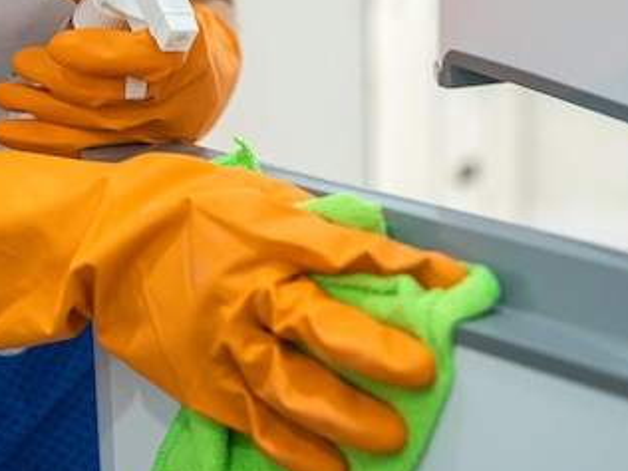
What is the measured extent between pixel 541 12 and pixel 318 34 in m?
1.89

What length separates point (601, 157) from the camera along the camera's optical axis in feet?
11.6

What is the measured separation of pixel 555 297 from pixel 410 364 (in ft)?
0.21

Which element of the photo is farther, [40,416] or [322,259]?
[40,416]

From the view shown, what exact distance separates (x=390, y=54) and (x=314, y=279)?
2019 millimetres

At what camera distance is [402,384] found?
0.62m

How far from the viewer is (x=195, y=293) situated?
2.21 feet

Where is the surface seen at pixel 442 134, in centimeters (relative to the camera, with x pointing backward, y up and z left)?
(-299, 20, -25)

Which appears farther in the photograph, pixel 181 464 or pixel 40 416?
pixel 40 416

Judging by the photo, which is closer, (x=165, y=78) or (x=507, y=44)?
(x=507, y=44)

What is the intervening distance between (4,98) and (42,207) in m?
0.17

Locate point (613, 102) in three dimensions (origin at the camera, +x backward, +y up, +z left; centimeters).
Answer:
(-66, 6, -13)

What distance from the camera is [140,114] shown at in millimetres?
876

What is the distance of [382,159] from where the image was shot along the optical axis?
8.60ft

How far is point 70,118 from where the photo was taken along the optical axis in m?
0.86

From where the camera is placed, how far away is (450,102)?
3.01m

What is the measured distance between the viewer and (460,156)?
312 cm

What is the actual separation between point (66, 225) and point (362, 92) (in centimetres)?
186

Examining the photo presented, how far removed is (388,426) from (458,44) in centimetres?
21

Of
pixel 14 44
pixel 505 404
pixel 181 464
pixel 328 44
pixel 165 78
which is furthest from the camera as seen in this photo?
pixel 328 44

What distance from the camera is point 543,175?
357 centimetres

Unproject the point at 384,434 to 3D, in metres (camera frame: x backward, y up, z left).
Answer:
(-0.64, -0.08, -0.03)

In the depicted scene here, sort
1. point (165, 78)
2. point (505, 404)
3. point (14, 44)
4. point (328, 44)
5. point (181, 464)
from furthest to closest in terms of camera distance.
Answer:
point (328, 44) > point (14, 44) > point (165, 78) > point (181, 464) > point (505, 404)
